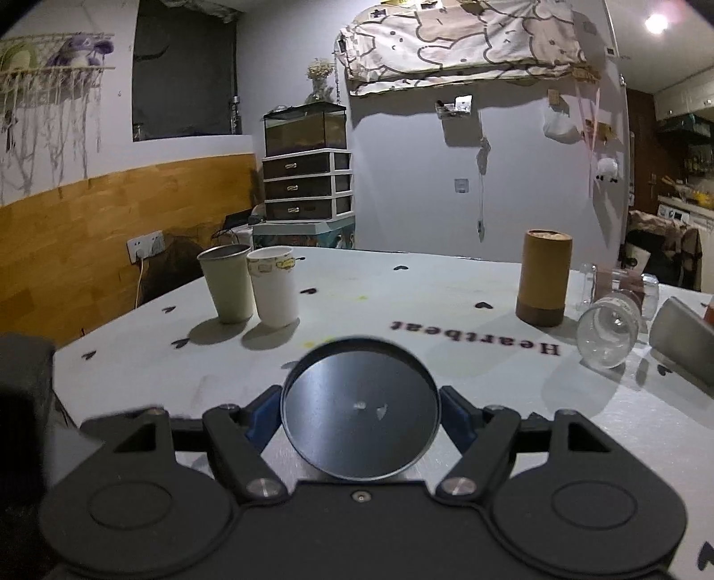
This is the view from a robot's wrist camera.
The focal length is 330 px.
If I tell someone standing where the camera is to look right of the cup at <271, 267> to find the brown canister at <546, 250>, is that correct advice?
Yes.

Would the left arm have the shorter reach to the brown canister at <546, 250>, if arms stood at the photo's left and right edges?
No.

